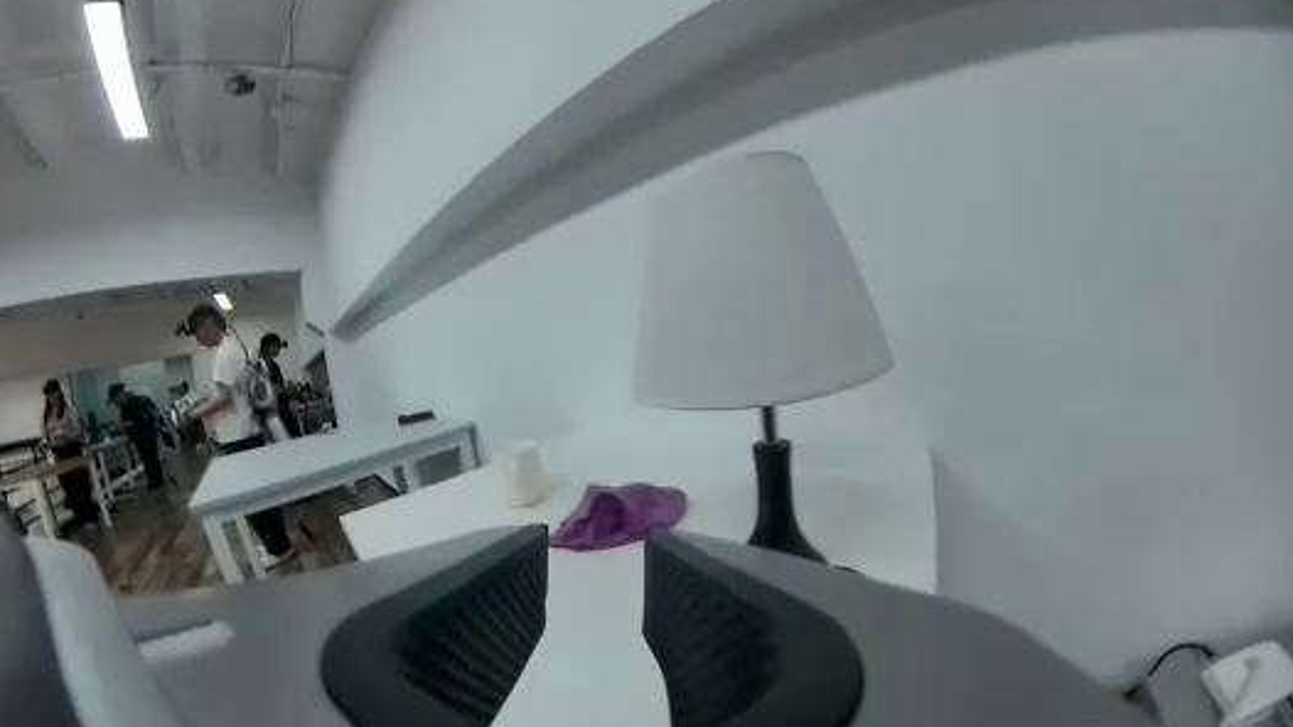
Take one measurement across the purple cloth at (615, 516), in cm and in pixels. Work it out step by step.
Physical size ~ 14.7 cm
Edges: (567, 520), (685, 511)
Size in the image = sqrt((685 - 567)**2 + (520 - 511)**2) = 118 px
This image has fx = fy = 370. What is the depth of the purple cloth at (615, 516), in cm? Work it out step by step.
Distance = focal length * physical size / size in the image = 370 * 14.7 / 118 = 46.1 cm
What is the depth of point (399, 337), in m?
1.841
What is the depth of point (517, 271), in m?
1.060
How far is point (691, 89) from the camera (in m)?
0.600
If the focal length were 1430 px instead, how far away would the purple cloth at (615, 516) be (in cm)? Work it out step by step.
Distance = focal length * physical size / size in the image = 1430 * 14.7 / 118 = 178.1 cm
